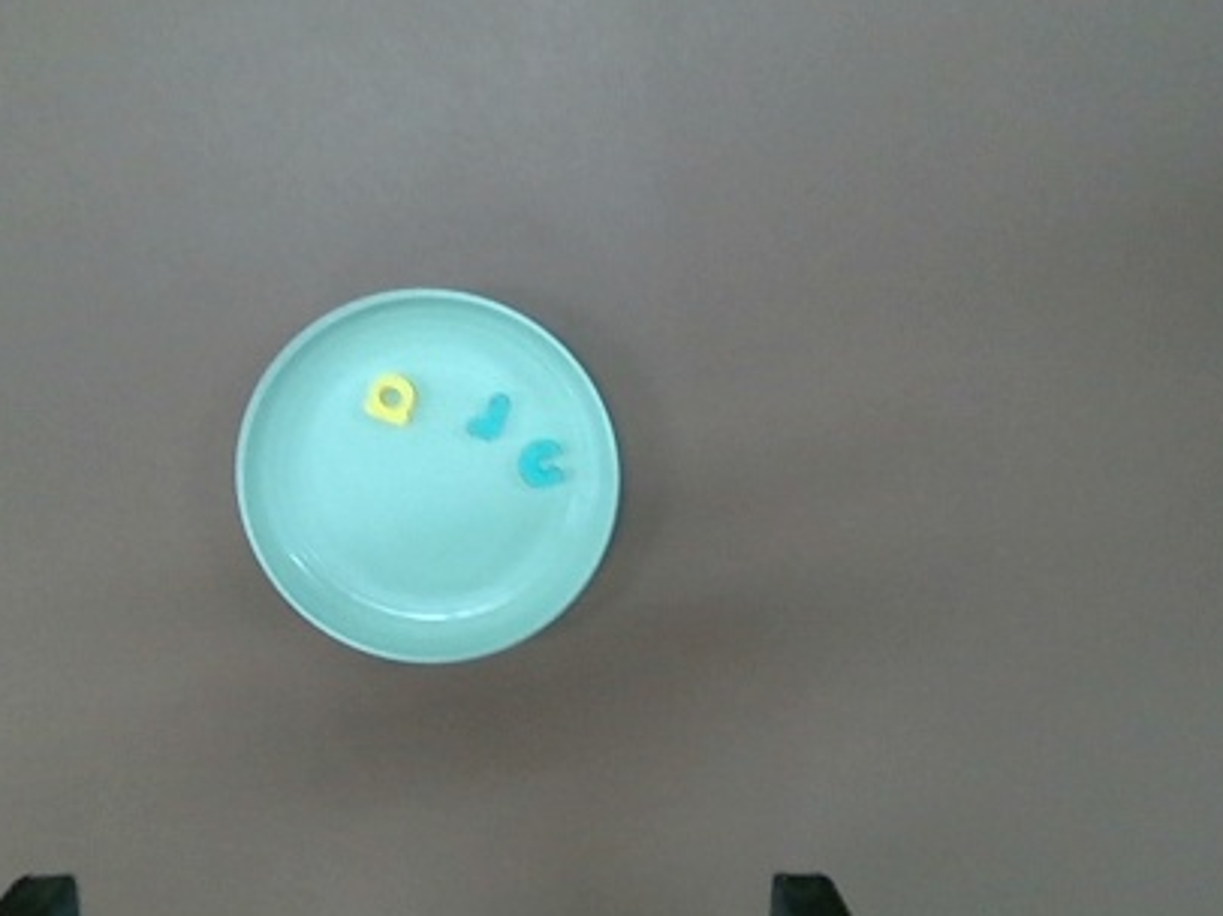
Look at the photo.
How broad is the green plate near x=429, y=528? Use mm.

I'd estimate 198 millimetres.

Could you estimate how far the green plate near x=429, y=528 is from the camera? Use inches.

Maybe 24.9 inches.

